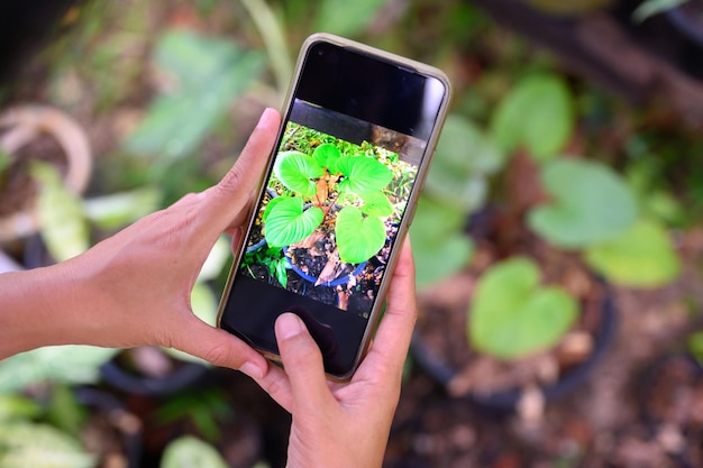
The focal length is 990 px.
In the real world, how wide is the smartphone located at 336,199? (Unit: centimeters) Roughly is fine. 7 centimeters
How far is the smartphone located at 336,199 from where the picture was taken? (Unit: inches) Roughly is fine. 18 inches
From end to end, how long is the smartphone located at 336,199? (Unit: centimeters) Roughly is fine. 15 centimeters
